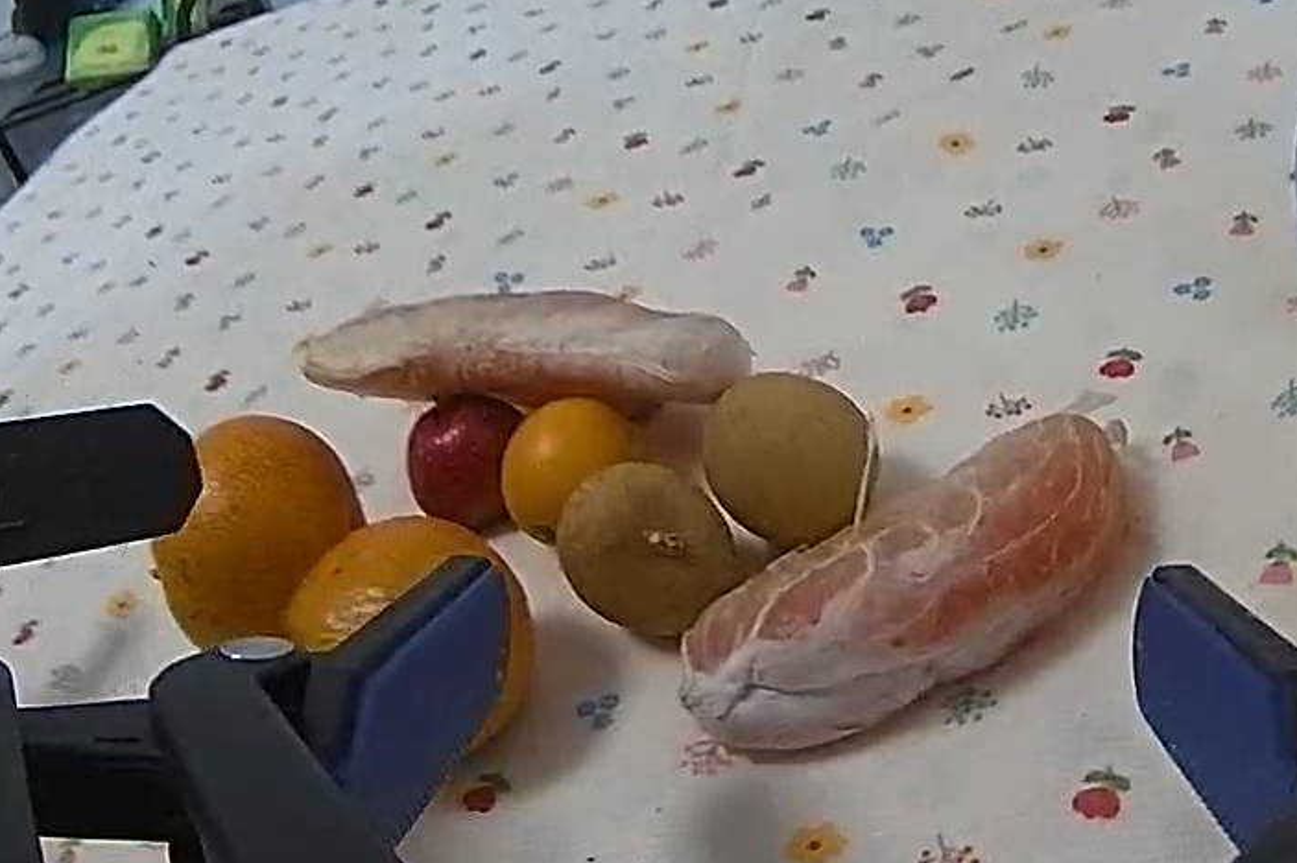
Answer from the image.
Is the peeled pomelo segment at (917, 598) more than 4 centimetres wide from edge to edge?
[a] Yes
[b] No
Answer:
[b] No
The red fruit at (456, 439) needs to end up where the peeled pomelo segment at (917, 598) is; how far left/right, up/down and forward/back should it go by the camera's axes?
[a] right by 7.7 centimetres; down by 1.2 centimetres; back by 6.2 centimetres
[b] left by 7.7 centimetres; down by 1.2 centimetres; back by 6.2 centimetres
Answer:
[a] right by 7.7 centimetres; down by 1.2 centimetres; back by 6.2 centimetres
